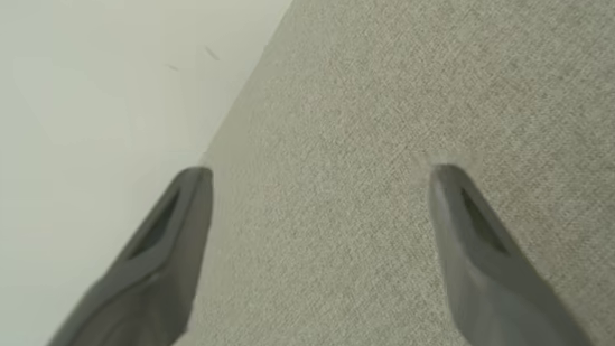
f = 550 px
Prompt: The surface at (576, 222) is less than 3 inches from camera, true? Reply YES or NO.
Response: NO

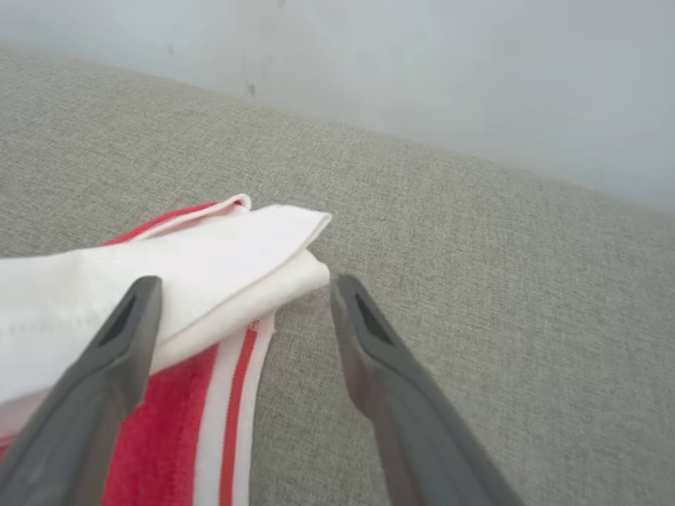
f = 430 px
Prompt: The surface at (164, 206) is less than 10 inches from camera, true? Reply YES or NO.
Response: YES

